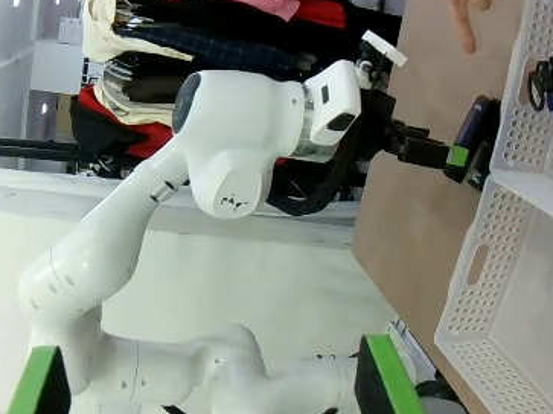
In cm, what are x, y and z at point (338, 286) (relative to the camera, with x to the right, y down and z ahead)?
(24.7, 31.1, 213.8)

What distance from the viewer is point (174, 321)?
2046 mm

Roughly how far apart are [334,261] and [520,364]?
5.004 ft

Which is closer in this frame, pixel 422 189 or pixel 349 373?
pixel 422 189

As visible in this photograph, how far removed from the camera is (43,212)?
5.921ft

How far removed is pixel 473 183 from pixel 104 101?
1566 millimetres

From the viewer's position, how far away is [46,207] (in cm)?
184.3

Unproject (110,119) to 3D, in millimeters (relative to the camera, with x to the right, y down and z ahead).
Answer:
(-638, -340, 2052)

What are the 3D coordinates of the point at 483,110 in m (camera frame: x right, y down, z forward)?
(0.256, -0.116, 0.641)

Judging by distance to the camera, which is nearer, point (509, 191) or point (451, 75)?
point (509, 191)

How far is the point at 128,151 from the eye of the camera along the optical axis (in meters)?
2.137

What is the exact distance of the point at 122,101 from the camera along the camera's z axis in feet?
6.256

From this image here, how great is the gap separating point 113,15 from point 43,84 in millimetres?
4246

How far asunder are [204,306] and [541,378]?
5.328 ft

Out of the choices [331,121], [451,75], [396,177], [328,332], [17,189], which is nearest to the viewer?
[331,121]

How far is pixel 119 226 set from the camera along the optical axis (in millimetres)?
613

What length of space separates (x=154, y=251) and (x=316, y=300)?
0.657 metres

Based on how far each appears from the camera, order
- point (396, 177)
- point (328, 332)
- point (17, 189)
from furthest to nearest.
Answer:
point (328, 332)
point (17, 189)
point (396, 177)

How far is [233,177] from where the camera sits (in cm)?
58.1

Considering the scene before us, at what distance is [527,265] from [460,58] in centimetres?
31.5

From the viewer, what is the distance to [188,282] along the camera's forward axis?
2002 millimetres

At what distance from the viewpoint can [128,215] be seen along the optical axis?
0.618 metres

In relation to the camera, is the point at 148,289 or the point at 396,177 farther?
the point at 148,289
